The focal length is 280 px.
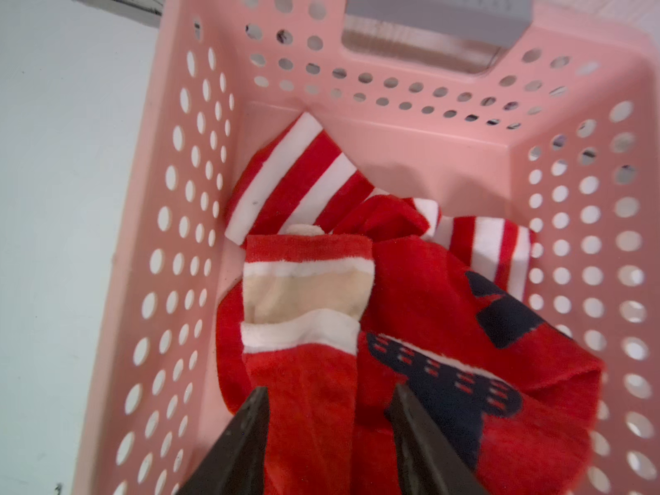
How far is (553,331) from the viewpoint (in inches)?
4.93

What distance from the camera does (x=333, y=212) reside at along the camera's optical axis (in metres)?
0.17

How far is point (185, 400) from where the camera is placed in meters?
0.14

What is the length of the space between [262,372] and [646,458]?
162mm

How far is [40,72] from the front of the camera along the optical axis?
17.3 centimetres

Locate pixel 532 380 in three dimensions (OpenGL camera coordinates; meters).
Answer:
(0.086, -0.053, -0.118)

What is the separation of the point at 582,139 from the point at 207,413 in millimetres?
254

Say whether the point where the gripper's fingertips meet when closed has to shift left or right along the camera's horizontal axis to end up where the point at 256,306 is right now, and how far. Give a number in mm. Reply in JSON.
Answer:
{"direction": "left", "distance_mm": 34}

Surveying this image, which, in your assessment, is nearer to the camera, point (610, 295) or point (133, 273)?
point (133, 273)

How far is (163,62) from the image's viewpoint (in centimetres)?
9.7

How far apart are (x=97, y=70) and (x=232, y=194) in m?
0.12

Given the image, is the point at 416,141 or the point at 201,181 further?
the point at 416,141

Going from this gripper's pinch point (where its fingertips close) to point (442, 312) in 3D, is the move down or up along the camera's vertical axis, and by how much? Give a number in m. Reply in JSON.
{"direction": "up", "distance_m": 0.020}

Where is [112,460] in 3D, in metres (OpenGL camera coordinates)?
(-0.069, -0.064, -0.090)

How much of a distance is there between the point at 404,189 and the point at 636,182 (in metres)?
0.11

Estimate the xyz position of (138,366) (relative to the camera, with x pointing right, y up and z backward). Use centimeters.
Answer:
(-6.7, -3.9, -9.9)

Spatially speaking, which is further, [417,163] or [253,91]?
[417,163]

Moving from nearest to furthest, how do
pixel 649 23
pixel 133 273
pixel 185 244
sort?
1. pixel 133 273
2. pixel 185 244
3. pixel 649 23

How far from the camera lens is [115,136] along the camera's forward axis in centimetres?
17.4

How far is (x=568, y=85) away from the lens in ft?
0.47

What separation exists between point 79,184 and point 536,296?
0.28 metres

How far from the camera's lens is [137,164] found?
9.3 centimetres

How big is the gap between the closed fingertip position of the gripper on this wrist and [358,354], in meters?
0.02

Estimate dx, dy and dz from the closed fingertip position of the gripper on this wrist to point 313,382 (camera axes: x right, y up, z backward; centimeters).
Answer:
(-0.7, 0.1, -1.2)

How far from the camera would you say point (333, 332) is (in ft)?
0.37

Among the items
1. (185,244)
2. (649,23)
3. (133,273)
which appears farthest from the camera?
(649,23)

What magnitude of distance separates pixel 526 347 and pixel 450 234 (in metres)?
0.07
